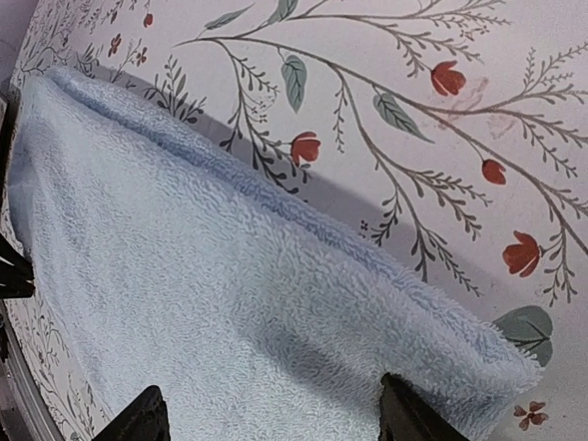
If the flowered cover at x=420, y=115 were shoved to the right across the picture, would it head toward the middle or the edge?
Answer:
The edge
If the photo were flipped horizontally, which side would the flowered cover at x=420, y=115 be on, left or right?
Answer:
Left
